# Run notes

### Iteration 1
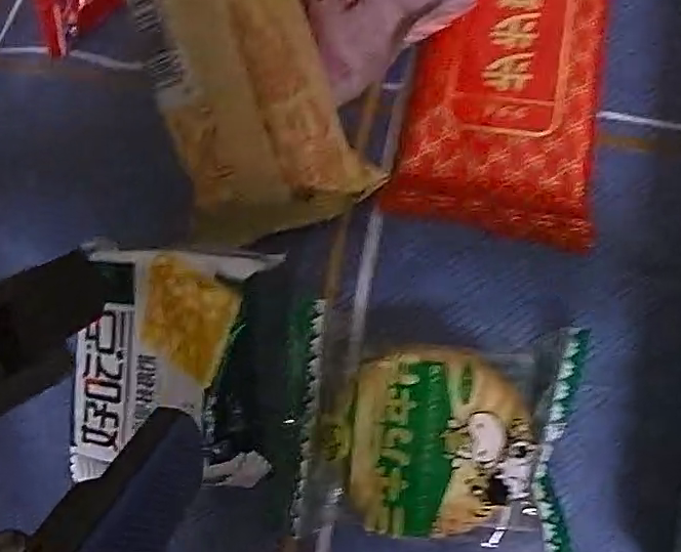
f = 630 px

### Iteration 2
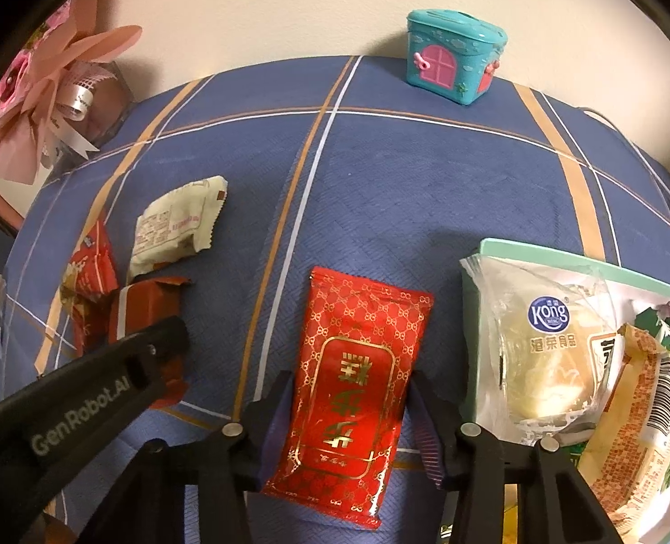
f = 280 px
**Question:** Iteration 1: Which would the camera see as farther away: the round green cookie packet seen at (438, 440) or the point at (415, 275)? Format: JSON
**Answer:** {"value": "point at (415, 275)"}

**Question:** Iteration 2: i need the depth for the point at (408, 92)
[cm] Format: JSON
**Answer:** {"value_cm": 21.0}

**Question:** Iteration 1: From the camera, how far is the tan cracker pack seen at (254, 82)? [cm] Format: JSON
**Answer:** {"value_cm": 14.8}

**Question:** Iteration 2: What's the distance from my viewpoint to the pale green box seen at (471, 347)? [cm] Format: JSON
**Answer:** {"value_cm": 9.8}

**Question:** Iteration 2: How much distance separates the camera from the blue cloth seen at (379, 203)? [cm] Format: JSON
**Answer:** {"value_cm": 15.4}

